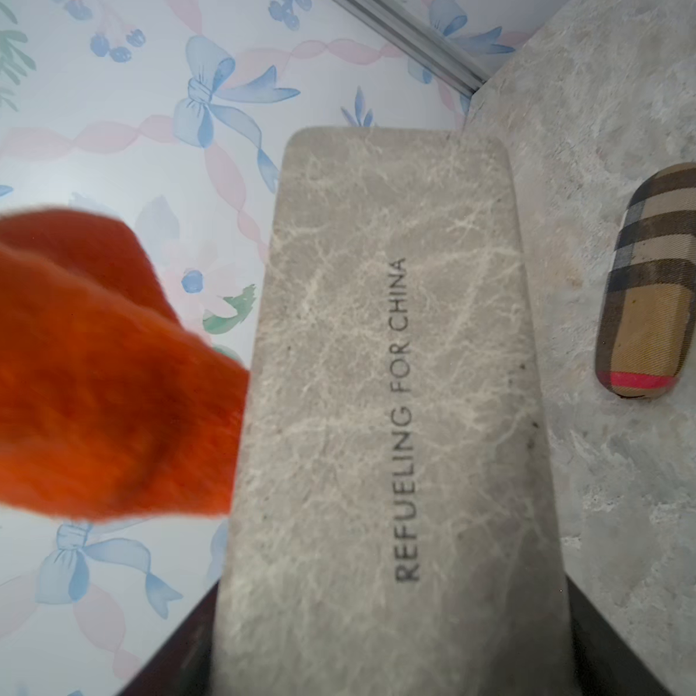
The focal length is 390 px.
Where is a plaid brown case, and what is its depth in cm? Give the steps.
Pixel: (657, 277)
Edge pixels: (629, 397), (684, 163)
Span in the image = √((684 − 629)² + (397 − 163)²) = 240 px
True span ≈ 16.1 cm
Depth = focal length × true span ÷ span in the image = 390 × 16.1 ÷ 240 = 26.2 cm
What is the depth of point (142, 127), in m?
0.516
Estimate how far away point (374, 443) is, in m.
0.077
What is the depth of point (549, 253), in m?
0.421
